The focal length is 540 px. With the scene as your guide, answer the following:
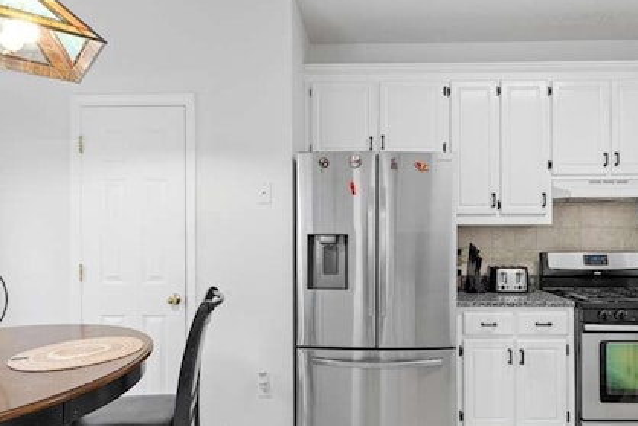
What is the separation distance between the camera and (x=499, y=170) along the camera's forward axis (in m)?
3.56

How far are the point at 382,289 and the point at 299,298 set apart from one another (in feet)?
1.57

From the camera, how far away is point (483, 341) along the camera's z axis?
127 inches

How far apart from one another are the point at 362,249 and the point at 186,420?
1.43 metres

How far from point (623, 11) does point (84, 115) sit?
3.42m

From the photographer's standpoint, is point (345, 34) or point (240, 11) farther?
point (345, 34)

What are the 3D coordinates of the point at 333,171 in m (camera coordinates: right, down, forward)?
(0.09, -0.23, 3.08)

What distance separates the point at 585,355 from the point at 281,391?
5.99 ft

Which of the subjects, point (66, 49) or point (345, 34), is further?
point (345, 34)

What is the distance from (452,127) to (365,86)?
650mm

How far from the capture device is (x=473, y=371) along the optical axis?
3.20 metres

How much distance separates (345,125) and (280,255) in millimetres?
1076

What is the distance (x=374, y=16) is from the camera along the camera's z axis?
363 centimetres

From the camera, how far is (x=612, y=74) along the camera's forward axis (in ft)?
11.5

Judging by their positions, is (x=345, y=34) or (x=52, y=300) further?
(x=345, y=34)

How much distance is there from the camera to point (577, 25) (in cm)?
364

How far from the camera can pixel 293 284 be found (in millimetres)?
3127

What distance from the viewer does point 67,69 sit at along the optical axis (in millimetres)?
2174

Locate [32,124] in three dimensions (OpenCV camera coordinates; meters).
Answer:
(-1.68, -0.51, 3.39)

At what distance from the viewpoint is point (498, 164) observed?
357 cm

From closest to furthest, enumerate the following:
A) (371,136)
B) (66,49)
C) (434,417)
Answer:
1. (66,49)
2. (434,417)
3. (371,136)

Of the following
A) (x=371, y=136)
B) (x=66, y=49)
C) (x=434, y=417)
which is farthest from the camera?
(x=371, y=136)

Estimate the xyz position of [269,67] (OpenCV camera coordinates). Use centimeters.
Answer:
(-28, -84, 323)
